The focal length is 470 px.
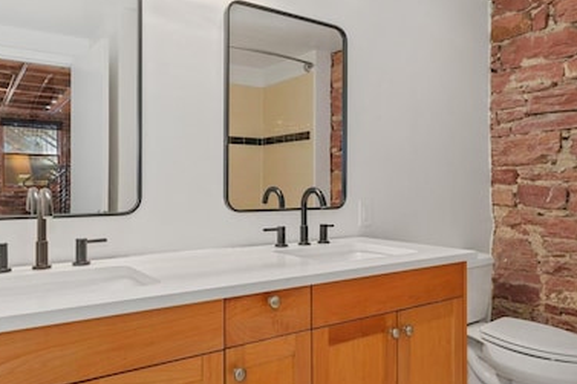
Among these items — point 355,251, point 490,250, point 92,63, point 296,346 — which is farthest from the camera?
point 490,250

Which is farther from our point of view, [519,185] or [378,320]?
[519,185]

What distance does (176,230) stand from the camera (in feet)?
5.56

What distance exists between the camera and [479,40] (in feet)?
9.37

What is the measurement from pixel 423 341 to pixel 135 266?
977mm

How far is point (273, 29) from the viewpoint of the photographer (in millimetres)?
1975

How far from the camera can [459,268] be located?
5.66 feet

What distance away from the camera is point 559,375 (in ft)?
6.40

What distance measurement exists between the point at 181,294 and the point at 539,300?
230cm

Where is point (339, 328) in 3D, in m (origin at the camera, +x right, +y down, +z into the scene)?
(0.15, 0.40, 1.39)

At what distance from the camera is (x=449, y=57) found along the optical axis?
2.68 meters

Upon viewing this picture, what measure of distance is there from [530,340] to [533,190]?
0.96 metres

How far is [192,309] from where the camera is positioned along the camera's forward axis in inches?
43.9

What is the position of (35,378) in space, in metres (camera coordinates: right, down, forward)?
(-0.51, 0.38, 0.92)

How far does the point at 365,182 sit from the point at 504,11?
1499 millimetres

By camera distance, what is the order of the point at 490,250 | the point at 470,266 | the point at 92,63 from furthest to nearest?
1. the point at 490,250
2. the point at 470,266
3. the point at 92,63

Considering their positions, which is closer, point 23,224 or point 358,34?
point 23,224

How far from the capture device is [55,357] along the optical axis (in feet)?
3.09

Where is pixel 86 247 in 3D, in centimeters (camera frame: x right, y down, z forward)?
(-64, 17, 145)

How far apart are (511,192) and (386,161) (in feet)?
3.08

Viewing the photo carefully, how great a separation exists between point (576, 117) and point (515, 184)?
480 mm

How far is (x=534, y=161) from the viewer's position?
268 centimetres

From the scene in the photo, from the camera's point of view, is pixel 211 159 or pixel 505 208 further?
pixel 505 208
